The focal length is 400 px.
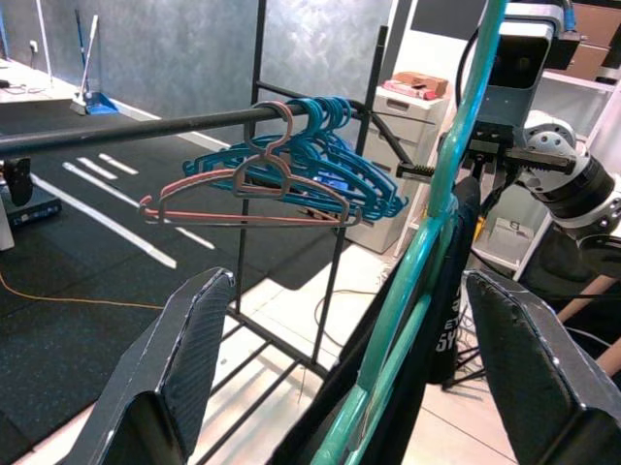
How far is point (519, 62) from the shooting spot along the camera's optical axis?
247 mm

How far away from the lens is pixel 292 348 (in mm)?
1020

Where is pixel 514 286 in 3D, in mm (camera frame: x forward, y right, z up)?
(97, 50, -14)

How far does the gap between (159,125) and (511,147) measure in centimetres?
31.8

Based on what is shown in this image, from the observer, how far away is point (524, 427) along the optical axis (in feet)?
0.248

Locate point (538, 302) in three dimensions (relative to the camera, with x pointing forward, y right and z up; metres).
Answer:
(0.089, 0.052, -0.016)

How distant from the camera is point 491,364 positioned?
0.090 m

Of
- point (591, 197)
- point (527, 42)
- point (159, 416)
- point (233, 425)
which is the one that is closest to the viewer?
point (159, 416)

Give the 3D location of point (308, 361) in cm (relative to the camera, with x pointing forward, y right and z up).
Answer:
(98.8, -0.8, -32.6)

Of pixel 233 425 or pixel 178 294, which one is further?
pixel 233 425

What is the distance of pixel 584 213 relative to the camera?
36.4cm

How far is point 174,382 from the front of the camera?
2.77 inches

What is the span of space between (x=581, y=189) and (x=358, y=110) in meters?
0.417

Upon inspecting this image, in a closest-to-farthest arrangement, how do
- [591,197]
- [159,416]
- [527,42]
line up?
[159,416] < [527,42] < [591,197]

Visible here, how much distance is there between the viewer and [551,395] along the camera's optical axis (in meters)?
0.070

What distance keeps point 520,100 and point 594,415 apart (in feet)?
0.786

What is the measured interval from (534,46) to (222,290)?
0.247 metres

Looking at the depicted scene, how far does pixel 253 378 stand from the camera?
1038 mm

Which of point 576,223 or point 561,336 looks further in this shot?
point 576,223

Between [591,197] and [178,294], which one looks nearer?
[178,294]

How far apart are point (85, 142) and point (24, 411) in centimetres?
86.1

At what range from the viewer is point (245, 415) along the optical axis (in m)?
0.951

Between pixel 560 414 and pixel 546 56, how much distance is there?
251 mm
